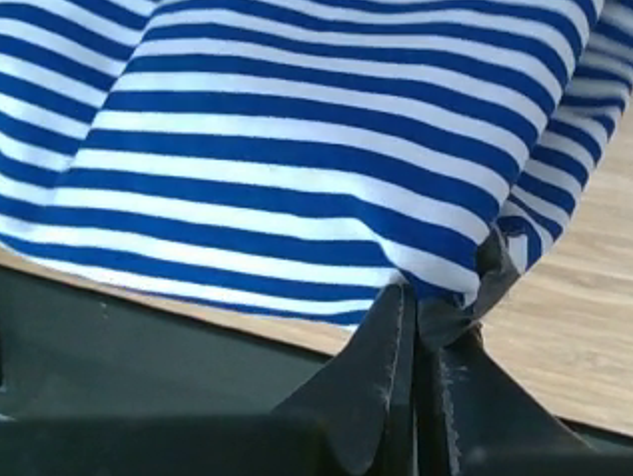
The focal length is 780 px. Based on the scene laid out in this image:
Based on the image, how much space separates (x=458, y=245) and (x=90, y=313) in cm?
32.6

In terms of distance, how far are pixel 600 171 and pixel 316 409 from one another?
0.204 meters

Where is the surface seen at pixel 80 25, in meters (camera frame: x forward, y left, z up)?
(0.212, 0.061, 0.056)

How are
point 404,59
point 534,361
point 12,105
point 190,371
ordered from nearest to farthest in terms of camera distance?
point 404,59
point 12,105
point 534,361
point 190,371

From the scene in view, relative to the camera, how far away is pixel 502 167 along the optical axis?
0.470 feet

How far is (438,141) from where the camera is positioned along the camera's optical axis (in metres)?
0.149

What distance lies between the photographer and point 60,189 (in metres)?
0.199

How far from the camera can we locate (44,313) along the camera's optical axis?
1.477 ft

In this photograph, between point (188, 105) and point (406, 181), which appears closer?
point (406, 181)

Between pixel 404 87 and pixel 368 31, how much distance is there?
0.024 metres

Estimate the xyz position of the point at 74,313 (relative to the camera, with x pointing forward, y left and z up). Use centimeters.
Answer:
(43.7, 12.6, -3.9)

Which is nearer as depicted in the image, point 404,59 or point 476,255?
point 476,255

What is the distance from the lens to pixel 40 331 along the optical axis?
18.07 inches

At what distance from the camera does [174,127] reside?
179 mm

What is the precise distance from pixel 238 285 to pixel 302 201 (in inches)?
1.02

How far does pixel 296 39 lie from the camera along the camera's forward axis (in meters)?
0.181

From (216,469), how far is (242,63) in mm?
154

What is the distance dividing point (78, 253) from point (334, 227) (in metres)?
0.073

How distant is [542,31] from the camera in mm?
159

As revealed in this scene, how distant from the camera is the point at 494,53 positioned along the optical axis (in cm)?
15.7

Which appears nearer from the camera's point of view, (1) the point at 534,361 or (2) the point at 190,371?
(1) the point at 534,361

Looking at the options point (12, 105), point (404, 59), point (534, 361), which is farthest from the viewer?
point (534, 361)

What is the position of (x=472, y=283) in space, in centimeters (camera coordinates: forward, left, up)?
(13.6, -2.7, -0.8)
